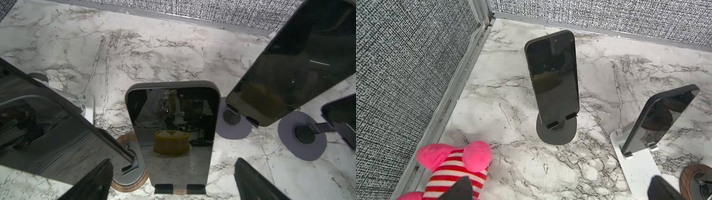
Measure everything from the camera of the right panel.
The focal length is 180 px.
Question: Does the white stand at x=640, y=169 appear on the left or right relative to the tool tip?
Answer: Right

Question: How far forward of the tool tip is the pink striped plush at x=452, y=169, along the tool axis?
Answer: Around 12.1 centimetres

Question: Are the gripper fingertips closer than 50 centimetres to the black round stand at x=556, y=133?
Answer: Yes

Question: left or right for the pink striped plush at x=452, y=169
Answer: Left

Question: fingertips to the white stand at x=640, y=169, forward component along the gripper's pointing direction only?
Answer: Around 16.8 centimetres

